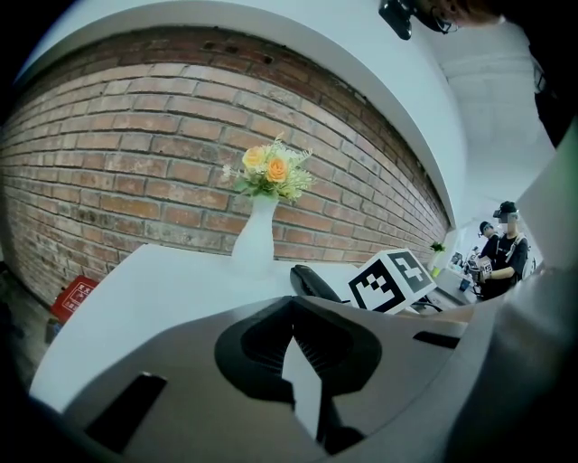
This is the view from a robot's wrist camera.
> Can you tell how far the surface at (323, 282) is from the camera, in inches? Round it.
11 inches
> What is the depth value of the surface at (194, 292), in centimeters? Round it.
22 centimeters
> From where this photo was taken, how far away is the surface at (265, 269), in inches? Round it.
13 inches
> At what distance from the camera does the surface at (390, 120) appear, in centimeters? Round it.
40 centimeters
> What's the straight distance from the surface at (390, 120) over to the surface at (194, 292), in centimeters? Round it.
86 centimeters
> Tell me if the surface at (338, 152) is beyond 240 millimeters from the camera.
yes
